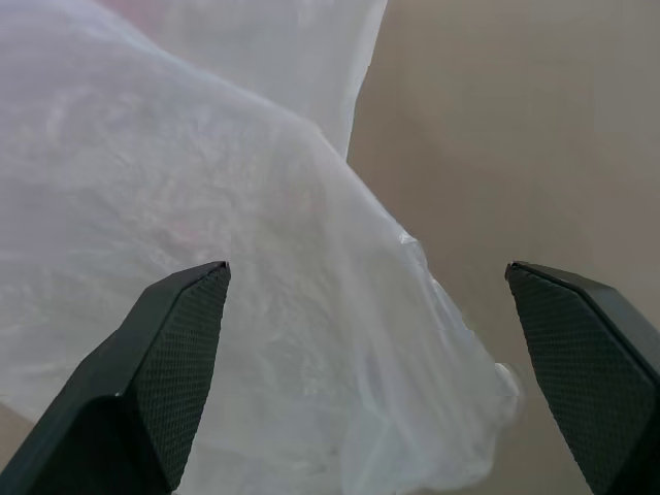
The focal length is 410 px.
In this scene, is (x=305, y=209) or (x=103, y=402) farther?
(x=305, y=209)

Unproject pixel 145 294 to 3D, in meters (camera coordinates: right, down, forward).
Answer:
(-0.034, 0.009, 0.076)

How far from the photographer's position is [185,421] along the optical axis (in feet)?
0.24

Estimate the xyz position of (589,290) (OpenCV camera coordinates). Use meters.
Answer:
(0.048, 0.008, 0.074)

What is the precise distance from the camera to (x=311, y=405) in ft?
0.48

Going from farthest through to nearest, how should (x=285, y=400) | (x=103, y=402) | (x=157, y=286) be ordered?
(x=285, y=400), (x=157, y=286), (x=103, y=402)

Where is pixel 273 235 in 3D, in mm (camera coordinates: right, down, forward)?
(-22, -5, 161)

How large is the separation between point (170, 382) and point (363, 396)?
9.4 centimetres

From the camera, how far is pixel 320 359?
0.15 m

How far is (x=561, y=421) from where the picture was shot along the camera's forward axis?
0.08m

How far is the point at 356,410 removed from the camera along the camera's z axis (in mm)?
146

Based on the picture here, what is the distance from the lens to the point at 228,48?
18.9 centimetres

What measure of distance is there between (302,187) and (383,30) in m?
0.09

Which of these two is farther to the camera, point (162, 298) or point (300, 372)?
point (300, 372)

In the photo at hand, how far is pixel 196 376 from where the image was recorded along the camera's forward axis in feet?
0.26

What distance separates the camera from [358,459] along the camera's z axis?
0.14m

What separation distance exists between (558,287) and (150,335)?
0.08 metres

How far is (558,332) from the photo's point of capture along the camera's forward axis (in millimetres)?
79

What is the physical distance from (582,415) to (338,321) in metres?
0.09

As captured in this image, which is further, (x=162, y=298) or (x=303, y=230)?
(x=303, y=230)

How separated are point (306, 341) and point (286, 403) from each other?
23mm

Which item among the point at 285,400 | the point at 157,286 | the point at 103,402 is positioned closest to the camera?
the point at 103,402
